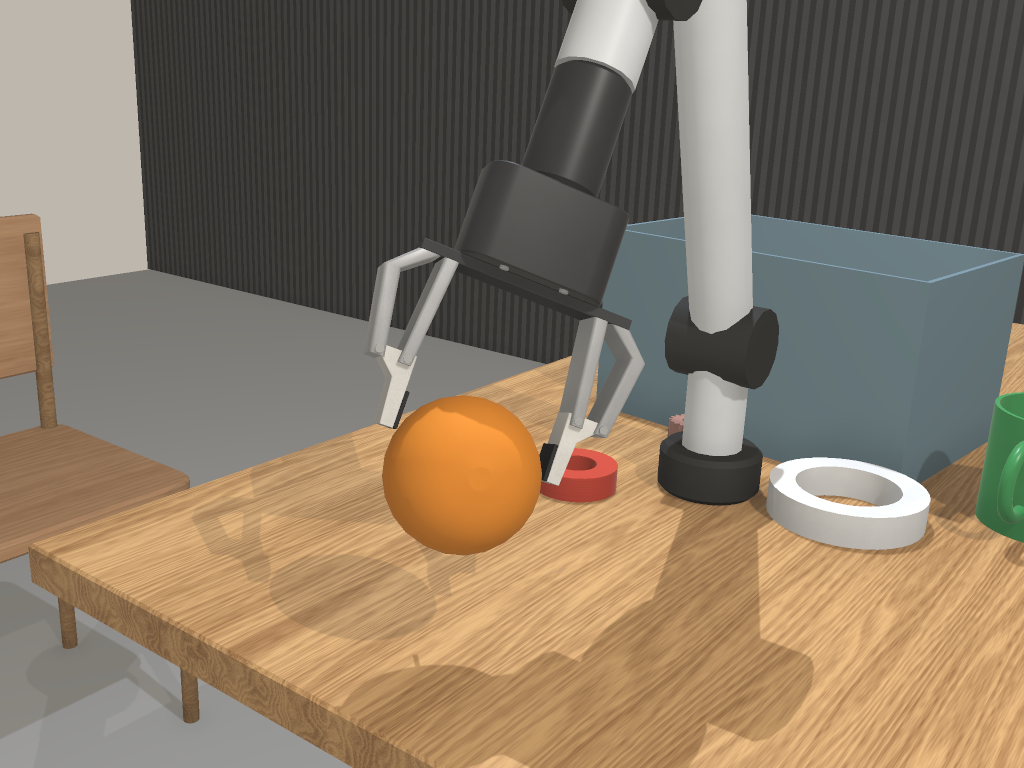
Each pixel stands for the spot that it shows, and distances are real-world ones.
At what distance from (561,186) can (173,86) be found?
5061 mm

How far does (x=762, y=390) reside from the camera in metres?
0.888

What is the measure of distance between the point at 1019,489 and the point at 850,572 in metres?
0.153

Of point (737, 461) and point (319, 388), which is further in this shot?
point (319, 388)

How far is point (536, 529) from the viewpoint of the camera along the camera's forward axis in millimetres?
744

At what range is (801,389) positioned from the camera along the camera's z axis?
863mm

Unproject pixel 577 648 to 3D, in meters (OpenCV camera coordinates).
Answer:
(0.037, 0.149, 0.596)

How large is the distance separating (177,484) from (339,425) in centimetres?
164.9

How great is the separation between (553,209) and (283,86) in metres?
4.438

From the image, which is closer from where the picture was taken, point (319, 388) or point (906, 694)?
point (906, 694)

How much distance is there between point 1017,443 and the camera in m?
0.746

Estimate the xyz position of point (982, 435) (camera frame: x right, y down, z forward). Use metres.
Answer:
(0.419, 0.046, 0.943)

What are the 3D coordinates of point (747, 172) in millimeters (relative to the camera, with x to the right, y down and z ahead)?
(159, -143, 715)

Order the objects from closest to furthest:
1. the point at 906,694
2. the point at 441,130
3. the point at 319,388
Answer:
the point at 906,694 < the point at 319,388 < the point at 441,130

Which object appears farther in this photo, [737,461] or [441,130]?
[441,130]

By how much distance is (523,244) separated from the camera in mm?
541

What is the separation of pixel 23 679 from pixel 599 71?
1.862 metres

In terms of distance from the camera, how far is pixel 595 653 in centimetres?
59.2

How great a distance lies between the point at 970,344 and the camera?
0.866m

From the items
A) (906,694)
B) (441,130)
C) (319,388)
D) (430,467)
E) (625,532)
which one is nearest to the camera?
(430,467)

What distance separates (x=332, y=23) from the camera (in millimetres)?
4432

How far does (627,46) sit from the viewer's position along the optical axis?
1.840ft

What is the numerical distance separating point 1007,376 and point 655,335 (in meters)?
0.470
